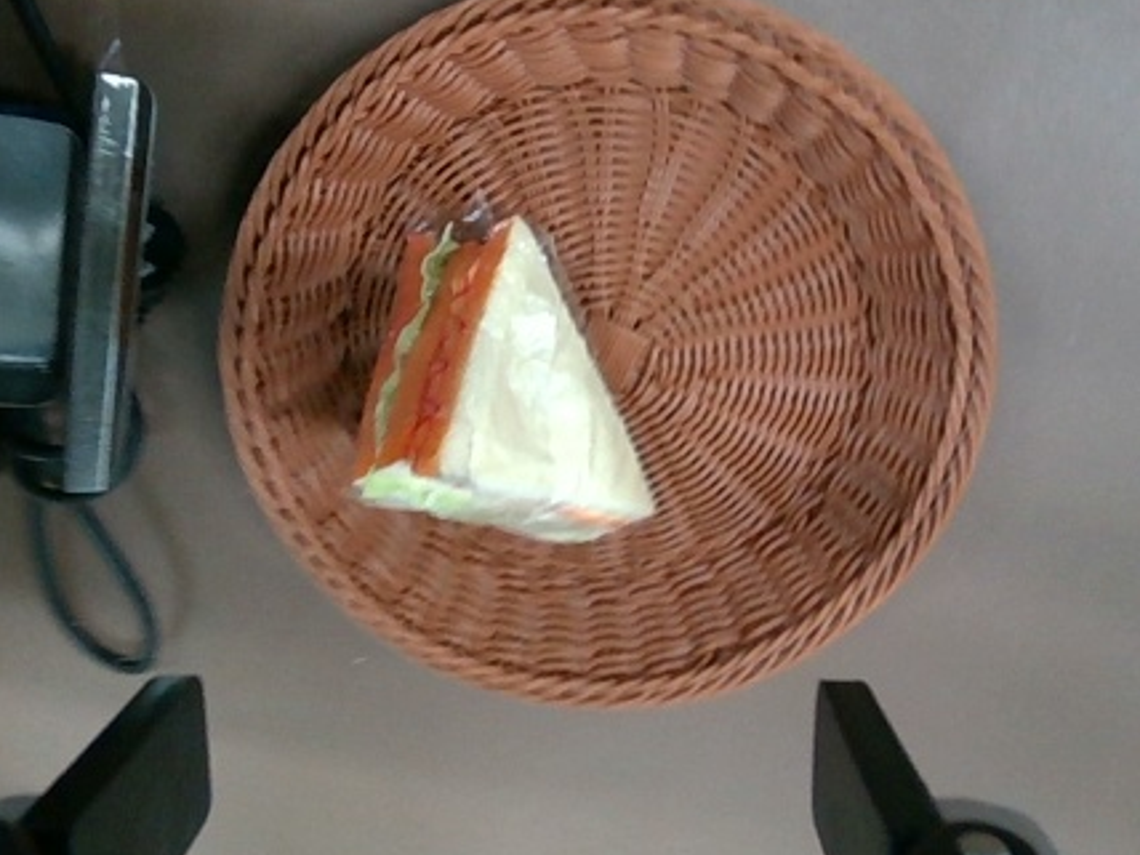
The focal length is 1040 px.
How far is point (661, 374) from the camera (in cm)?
42.6
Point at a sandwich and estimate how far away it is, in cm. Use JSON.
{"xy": [491, 416], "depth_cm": 34.1}
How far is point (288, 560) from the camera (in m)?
0.481
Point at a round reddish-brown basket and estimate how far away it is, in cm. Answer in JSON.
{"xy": [757, 217], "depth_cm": 40.8}
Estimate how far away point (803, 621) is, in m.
0.424
